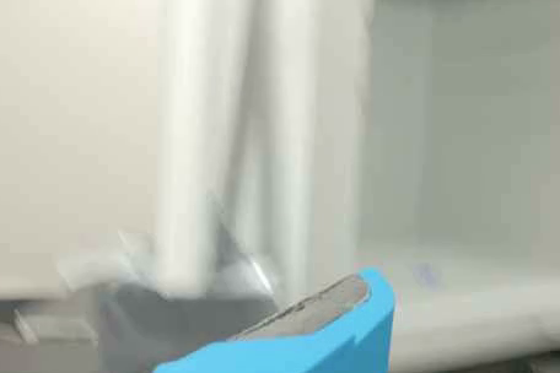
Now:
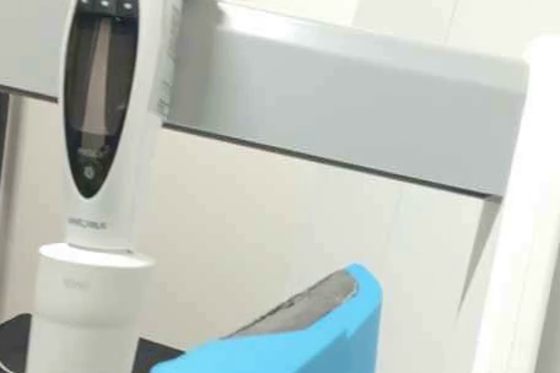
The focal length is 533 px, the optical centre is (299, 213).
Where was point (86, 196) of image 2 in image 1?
out of view
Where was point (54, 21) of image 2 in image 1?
out of view
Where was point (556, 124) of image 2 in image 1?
out of view
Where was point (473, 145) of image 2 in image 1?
out of view
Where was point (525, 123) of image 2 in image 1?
out of view
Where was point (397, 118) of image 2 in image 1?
out of view
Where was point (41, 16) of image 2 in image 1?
out of view
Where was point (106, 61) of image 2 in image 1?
out of view
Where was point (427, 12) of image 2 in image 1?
out of view
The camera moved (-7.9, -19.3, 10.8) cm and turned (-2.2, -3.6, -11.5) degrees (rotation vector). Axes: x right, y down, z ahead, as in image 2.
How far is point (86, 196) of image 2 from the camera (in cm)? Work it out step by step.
Same point in image 1: out of view, so can't triangulate
Estimated depth: about 17.4 cm
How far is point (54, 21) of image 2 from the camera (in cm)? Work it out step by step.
Same point in image 1: out of view, so can't triangulate
Estimated depth: about 20.2 cm
